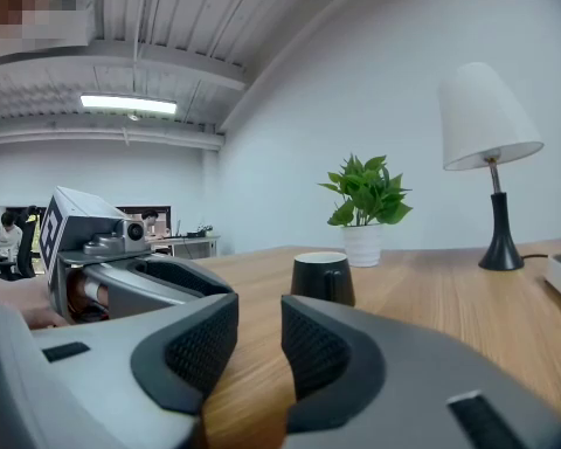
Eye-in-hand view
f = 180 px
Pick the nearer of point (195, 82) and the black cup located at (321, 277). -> black cup located at (321, 277)
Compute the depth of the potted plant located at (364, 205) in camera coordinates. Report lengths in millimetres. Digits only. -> 406
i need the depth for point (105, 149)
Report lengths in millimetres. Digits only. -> 1913
